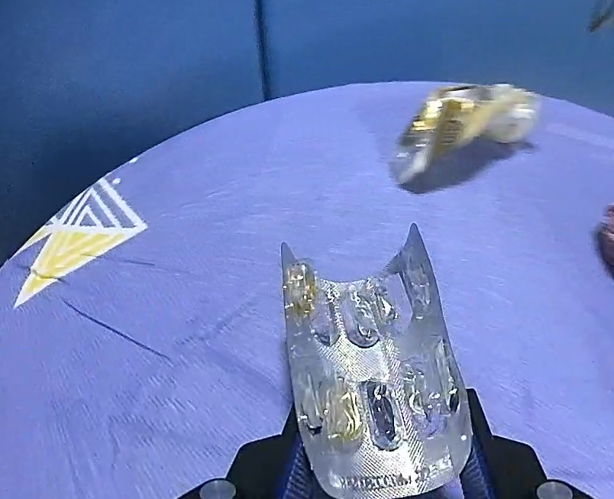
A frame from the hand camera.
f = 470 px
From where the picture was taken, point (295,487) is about 8.6 centimeters away.
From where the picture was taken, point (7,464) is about 14.2 centimeters away.
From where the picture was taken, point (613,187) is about 22.4 centimeters away.
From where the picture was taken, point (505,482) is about 7.2 centimeters away.
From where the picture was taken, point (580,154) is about 24.3 centimeters away.
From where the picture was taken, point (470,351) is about 16.5 centimeters away.
